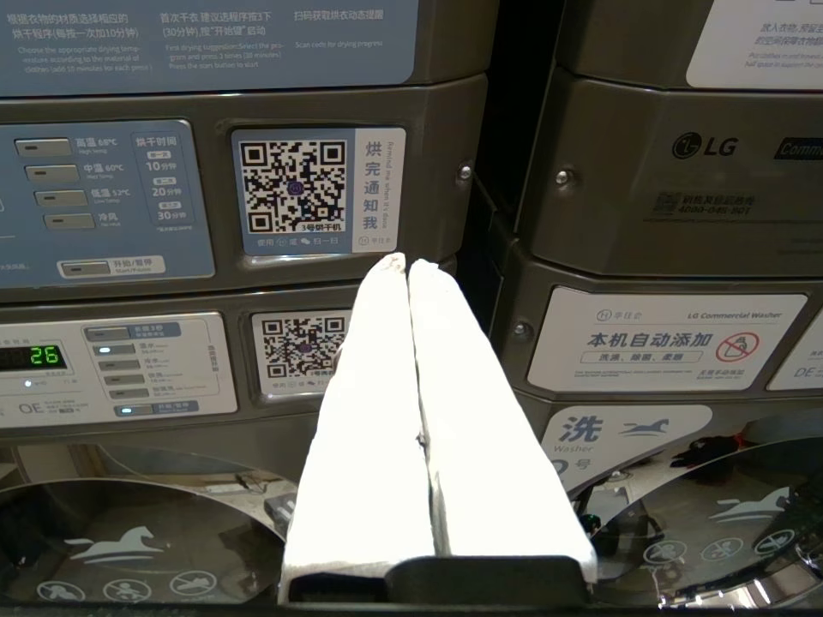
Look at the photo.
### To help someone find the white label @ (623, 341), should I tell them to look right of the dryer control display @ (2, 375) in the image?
yes

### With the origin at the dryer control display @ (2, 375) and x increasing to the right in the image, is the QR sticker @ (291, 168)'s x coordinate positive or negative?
positive

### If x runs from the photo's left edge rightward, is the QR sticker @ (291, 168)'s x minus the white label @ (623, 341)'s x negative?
yes

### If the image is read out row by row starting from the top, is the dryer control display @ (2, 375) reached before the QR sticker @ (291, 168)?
no

